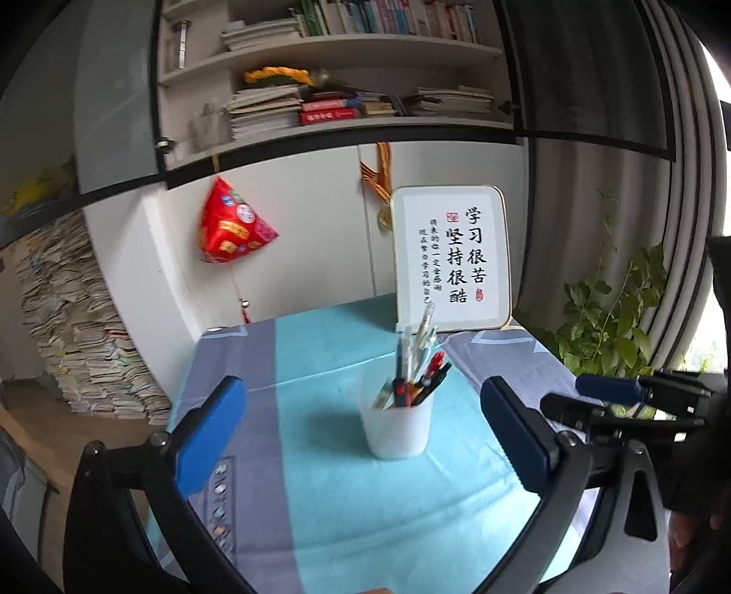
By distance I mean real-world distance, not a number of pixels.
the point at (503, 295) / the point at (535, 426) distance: 39.7 centimetres
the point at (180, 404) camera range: 33.7 centimetres
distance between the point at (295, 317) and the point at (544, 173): 86.0 centimetres
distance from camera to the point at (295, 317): 53.4 centimetres
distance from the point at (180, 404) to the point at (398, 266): 41.0 centimetres
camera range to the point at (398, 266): 44.3 centimetres
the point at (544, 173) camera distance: 71.3 centimetres
